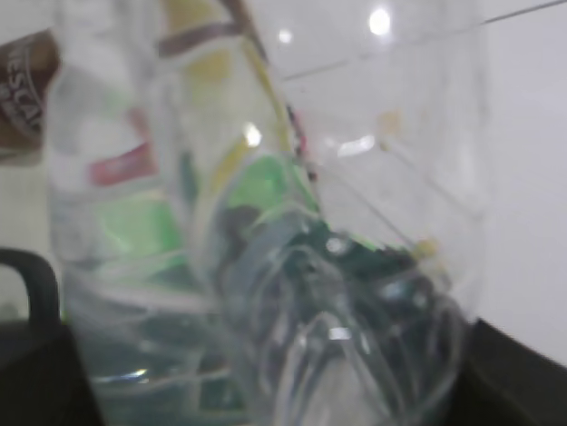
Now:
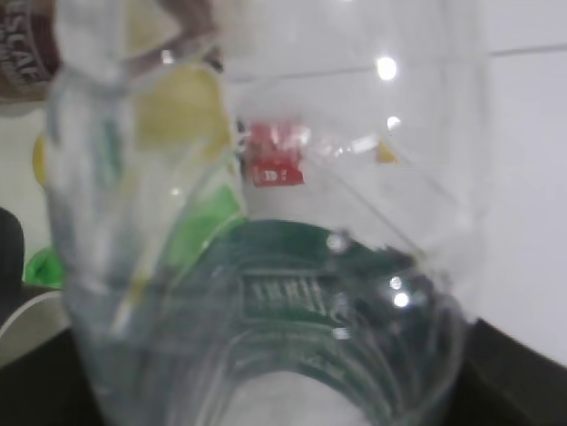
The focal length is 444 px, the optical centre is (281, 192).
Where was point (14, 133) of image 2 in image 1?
[25, 177]
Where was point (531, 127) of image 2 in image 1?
[518, 92]
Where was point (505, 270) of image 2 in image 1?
[515, 234]
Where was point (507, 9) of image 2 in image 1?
out of view
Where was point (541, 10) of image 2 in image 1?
out of view
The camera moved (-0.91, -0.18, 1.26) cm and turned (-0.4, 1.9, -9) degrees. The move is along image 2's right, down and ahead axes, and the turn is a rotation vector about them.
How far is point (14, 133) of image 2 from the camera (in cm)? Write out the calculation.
In image 1: (25, 177)
Lens distortion: small
With the camera's turn undone = (25, 177) rotated by (0.4, -1.9, 9) degrees = (11, 132)
Shift in x = 11 - 14 = -3 px, too small to triangulate
Depth by eye ≈ 24.0 cm
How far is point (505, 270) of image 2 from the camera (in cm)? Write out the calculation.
In image 1: (515, 234)
Lens distortion: small
With the camera's turn undone = (515, 234) rotated by (0.4, -1.9, 9) degrees = (487, 265)
Shift in x = 487 - 505 = -18 px
Pixels from centre = 487 - 281 = 206 px
Depth = (focal length * move right - pixels from centre * move ahead) / shift = (444 * (-0.91) - 206 * 1.26) / (-18) = (-404.04 - 259.56) / (-18) = -663.6 / (-18) = 36.9 cm
